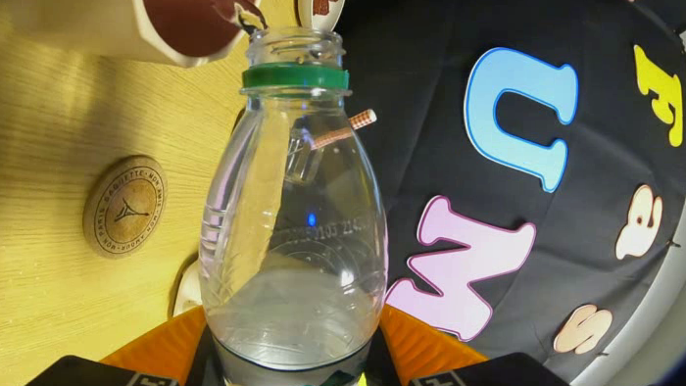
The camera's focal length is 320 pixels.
nearer to lens (the round cork coaster at (124, 206) / the spot at pixel (321, 314)) ... The spot at pixel (321, 314)
the spot at pixel (424, 122) to the round cork coaster at (124, 206) dist ... 58.8 cm
the spot at pixel (411, 100) camera range ... 65.1 cm
distance camera to the spot at pixel (368, 305) ... 9.8 cm
shallower of the spot at pixel (424, 122) and the spot at pixel (242, 248) ... The spot at pixel (242, 248)
Distance (the spot at pixel (321, 314), the spot at pixel (242, 248)) ... 3.3 cm
the spot at pixel (327, 42) camera range ... 8.8 cm
straight-line distance the spot at pixel (465, 359) to the spot at pixel (327, 42) ... 12.3 cm
